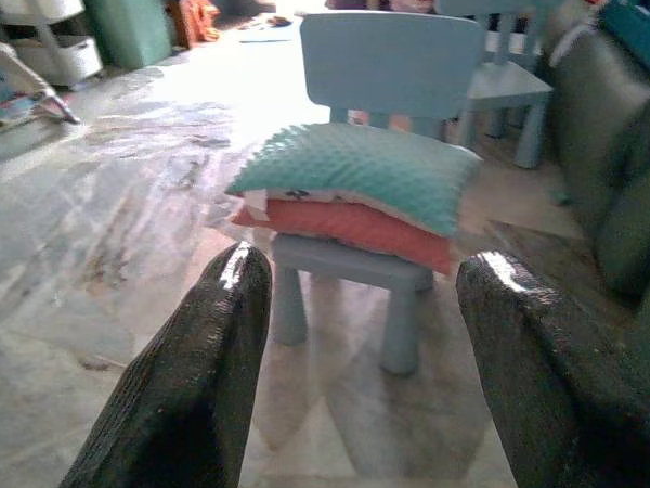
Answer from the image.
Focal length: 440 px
Q1. What's the distance between pixel (365,413) and pixel (115,322) in centimetres?
A1. 67.0

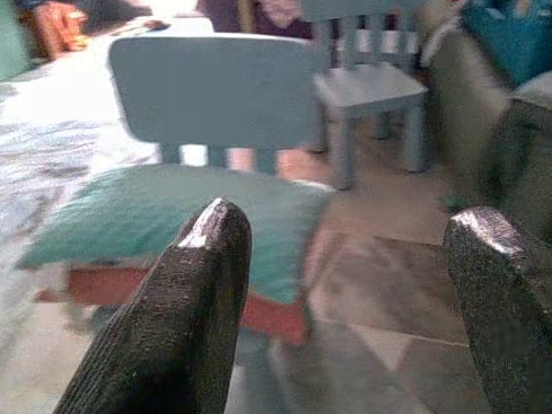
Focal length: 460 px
Q2. What's the distance between pixel (173,265) and pixel (485,307) in centimetres?
A2. 5.5

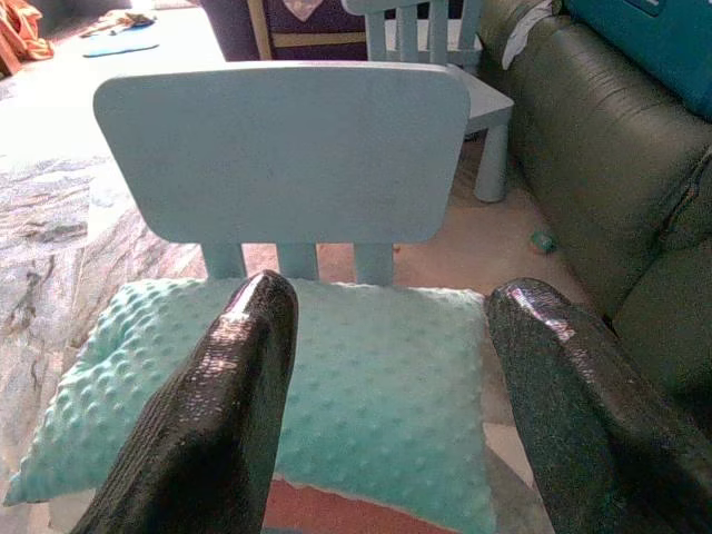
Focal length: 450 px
Q3. What's the distance between pixel (53,218) and pixel (312,510) in centimetres?
A3. 130.8

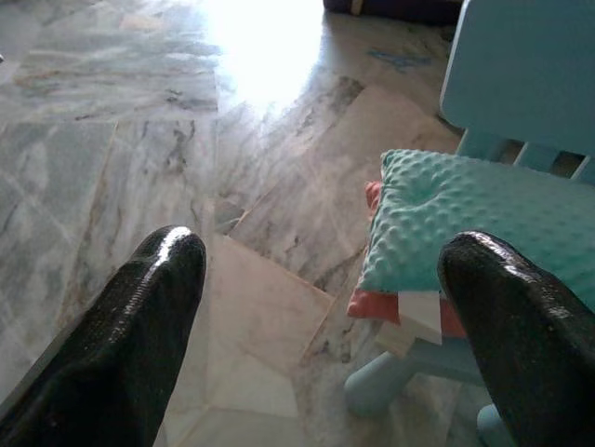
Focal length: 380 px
Q4. What's the distance between pixel (416,283) and pixel (526,237) in centimetres?
A4. 13.8

